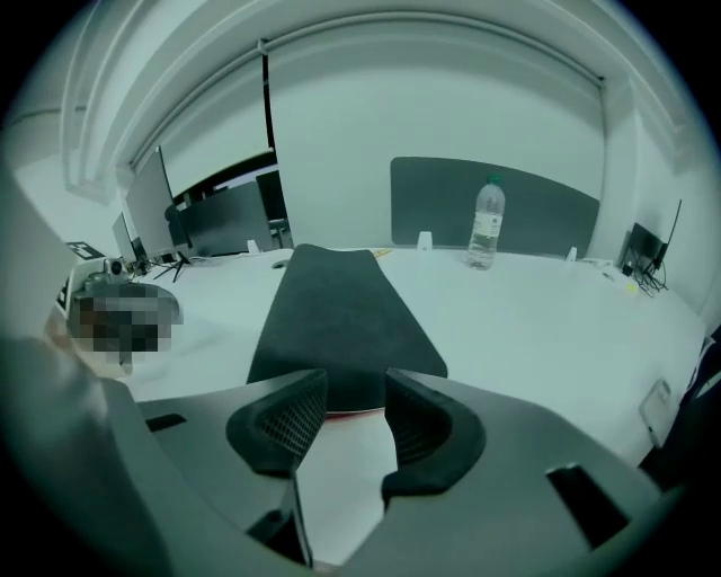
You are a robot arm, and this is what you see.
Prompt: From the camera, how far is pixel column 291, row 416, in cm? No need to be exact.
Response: 7 centimetres.

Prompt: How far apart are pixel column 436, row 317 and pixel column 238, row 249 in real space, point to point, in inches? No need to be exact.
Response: I'd say 28 inches.

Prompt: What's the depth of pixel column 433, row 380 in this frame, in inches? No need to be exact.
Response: Looks like 3 inches.

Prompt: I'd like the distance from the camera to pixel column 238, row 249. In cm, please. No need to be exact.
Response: 59 centimetres, roughly.

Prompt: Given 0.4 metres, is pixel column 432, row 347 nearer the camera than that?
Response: Yes

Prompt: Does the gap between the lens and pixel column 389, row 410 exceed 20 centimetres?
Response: No

